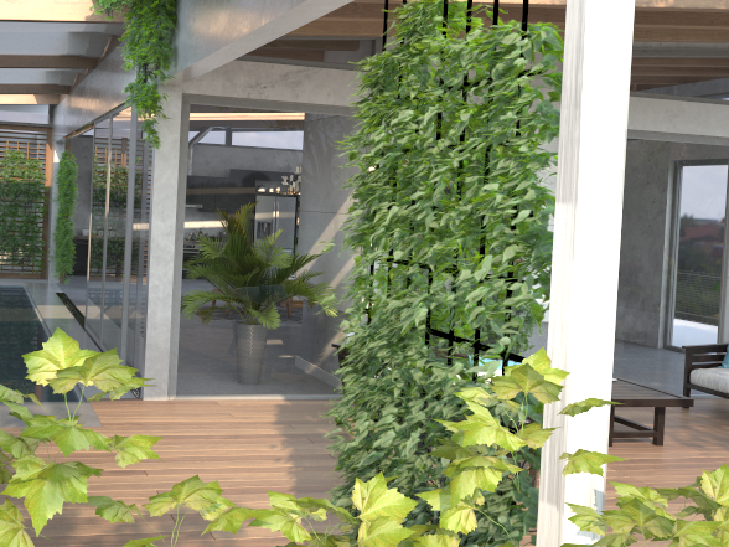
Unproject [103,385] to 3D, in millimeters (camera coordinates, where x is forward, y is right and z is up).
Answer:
(1975, -472, -202)

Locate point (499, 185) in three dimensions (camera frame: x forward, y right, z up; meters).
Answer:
(3.31, 0.40, 0.26)

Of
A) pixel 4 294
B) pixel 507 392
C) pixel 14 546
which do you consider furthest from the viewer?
pixel 4 294

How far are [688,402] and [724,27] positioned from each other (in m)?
3.30

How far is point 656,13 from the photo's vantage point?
925cm

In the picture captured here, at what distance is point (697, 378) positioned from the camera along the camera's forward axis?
1052 centimetres

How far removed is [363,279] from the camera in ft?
15.0

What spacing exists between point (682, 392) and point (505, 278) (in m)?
8.59

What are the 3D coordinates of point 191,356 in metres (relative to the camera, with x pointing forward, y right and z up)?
(9.58, -1.51, -0.73)

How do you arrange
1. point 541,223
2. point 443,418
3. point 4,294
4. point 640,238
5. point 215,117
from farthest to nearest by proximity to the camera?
point 4,294 > point 640,238 > point 215,117 > point 443,418 > point 541,223

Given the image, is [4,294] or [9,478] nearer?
[9,478]

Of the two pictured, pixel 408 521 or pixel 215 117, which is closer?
pixel 408 521

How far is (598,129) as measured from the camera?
9.46 feet

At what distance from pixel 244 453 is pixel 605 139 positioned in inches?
207

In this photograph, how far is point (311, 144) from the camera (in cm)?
980

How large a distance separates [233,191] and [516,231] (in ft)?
21.3

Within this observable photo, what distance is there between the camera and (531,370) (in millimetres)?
2221

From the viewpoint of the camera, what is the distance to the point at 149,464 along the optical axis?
23.6 ft

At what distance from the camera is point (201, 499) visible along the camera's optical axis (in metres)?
2.19

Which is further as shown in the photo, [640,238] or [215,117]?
[640,238]

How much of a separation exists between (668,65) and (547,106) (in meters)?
8.32

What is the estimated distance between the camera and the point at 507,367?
2.44m

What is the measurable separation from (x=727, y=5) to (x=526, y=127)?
5888mm
